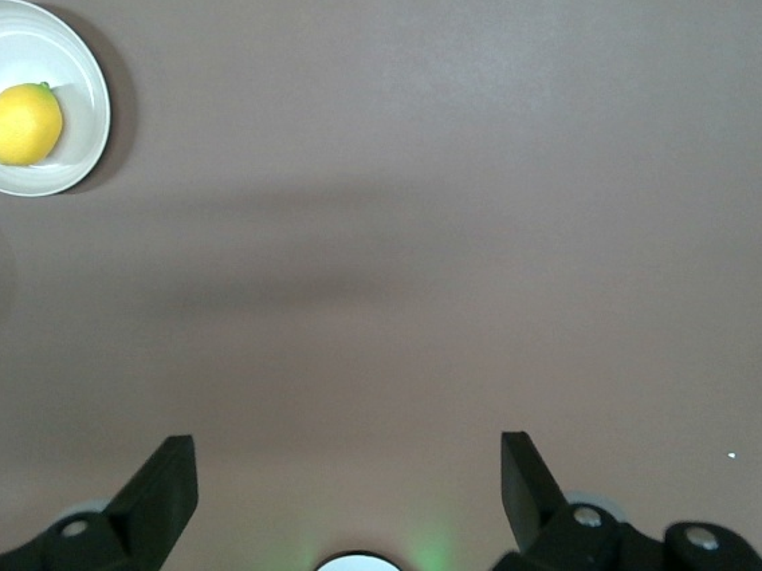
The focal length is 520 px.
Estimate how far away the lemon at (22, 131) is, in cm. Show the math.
True size ≈ 7.8 cm
Edges: (22, 85), (22, 165)
Size in the image = 165 − 85 = 80 px
Depth = focal length × true size ÷ size in the image = 520 × 7.8 ÷ 80 = 50.7 cm
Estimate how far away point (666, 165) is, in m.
0.549
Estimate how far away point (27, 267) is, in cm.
59.8
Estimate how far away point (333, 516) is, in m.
0.660
